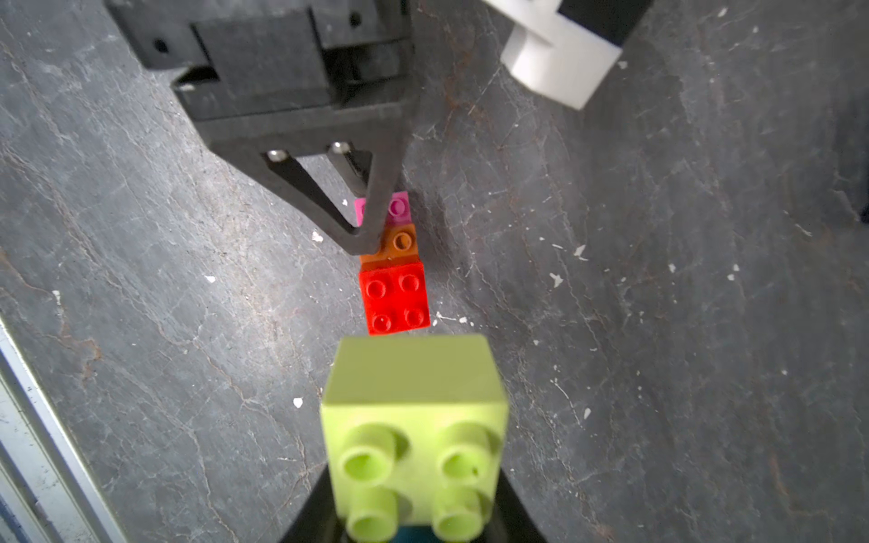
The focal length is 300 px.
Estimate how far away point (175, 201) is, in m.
0.18
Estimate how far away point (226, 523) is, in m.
0.24
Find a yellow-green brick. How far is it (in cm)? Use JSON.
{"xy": [414, 398], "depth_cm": 6.0}
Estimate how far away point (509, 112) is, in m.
0.19
